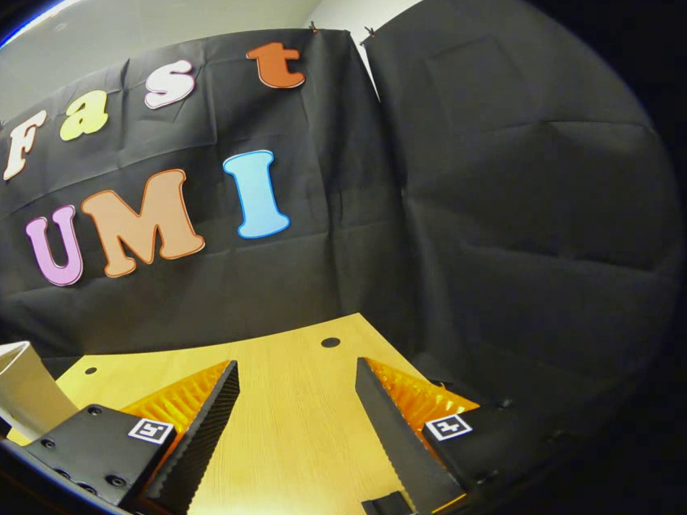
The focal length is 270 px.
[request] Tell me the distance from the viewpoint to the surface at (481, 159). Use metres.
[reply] about 0.630 m
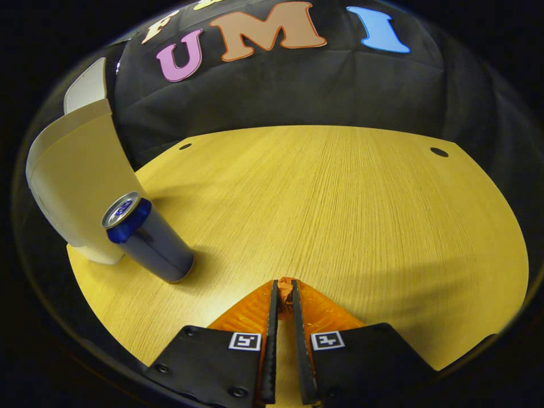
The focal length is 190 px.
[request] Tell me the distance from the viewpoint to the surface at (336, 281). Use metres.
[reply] about 0.159 m
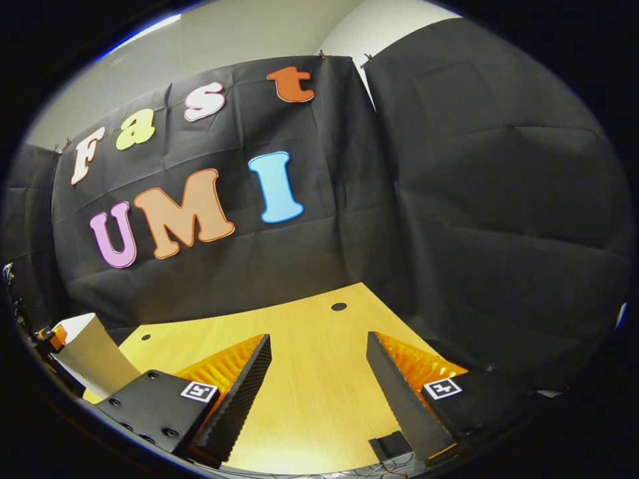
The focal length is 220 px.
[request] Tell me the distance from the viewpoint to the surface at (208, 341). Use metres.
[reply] about 0.597 m
